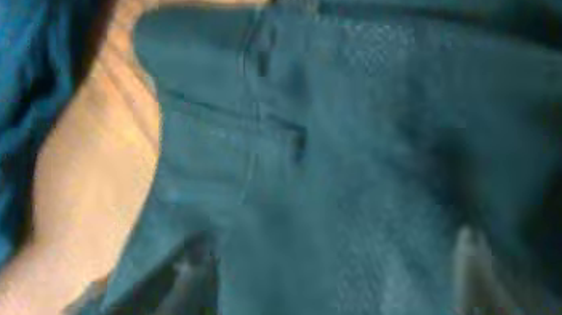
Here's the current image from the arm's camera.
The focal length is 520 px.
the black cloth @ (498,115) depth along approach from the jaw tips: 2.7 inches
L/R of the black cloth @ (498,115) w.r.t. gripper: Right
